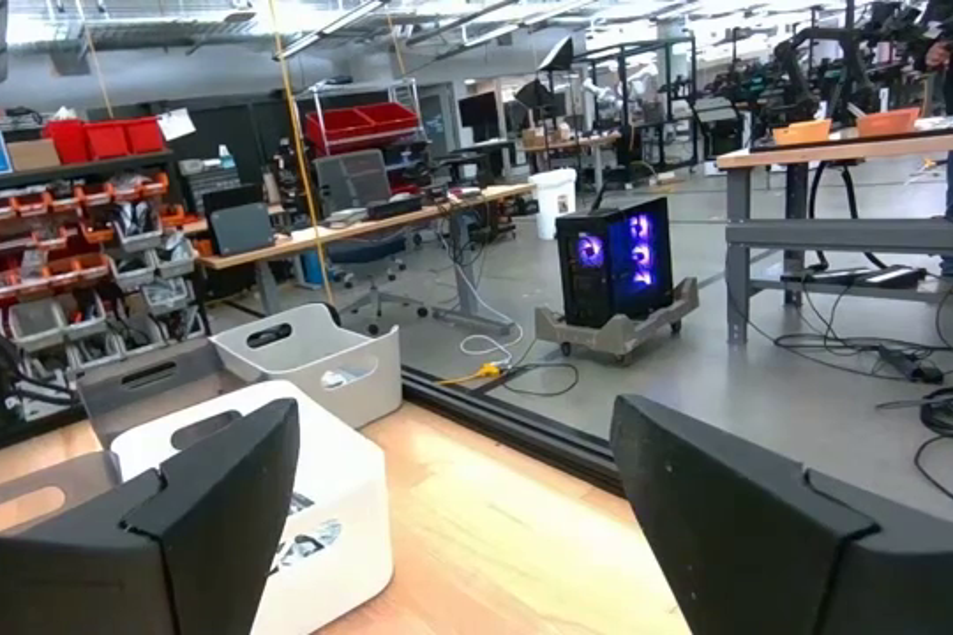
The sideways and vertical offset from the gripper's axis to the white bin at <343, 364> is 0.063 m to the left and 0.168 m down.
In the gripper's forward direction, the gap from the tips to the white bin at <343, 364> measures 0.382 m.
